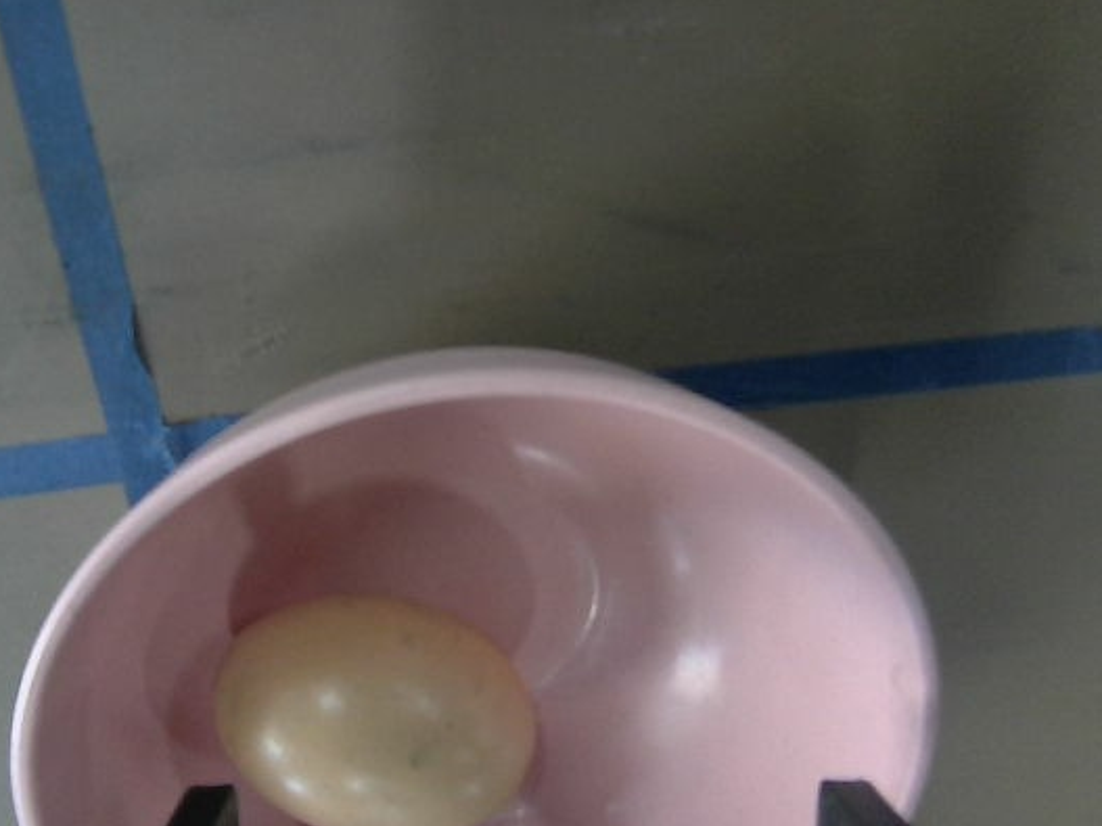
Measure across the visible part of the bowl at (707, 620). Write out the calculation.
Real span ≈ 12.4 cm
Opposite edges: (32, 654), (931, 654)
Span in pixels = 931 - 32 = 899 px
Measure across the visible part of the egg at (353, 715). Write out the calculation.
Real span ≈ 5.8 cm
Opposite edges: (214, 698), (533, 738)
Span in pixels = √((533 - 214)² + (738 - 698)²) = 321 px
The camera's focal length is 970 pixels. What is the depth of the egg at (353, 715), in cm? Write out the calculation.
Distance = focal length × real span / span in pixels = 970 × 5.8 / 321 = 17.5 cm
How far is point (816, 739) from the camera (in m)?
0.163
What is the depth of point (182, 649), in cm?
16.3
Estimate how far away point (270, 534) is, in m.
0.170
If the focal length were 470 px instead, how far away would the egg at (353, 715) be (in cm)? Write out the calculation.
Distance = focal length × real span / span in pixels = 470 × 5.8 / 321 = 8.5 cm
